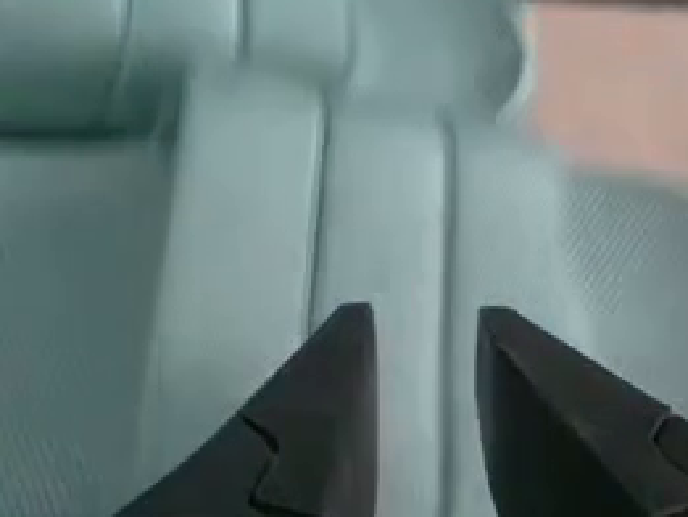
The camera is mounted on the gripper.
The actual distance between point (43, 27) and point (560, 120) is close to 1.413 m.
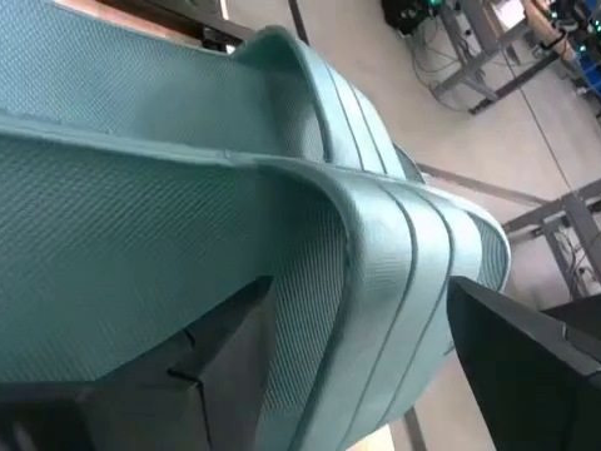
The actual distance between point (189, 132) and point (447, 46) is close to 3.464 m.
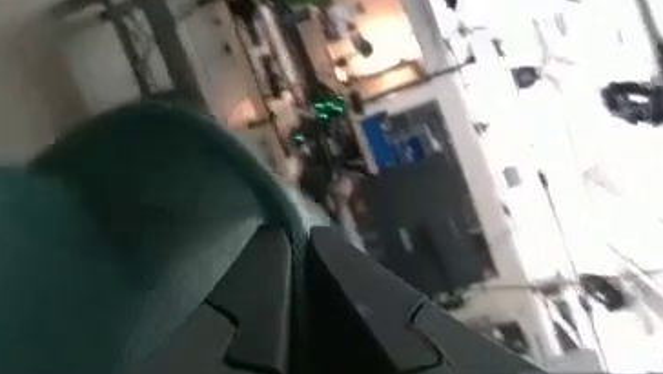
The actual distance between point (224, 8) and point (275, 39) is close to 0.331 m.
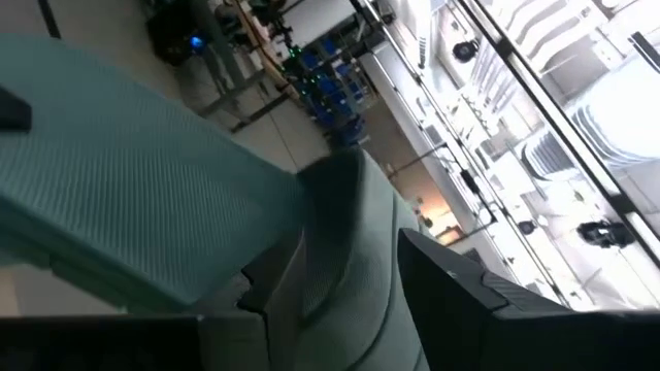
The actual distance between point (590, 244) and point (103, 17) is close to 5.201 m.
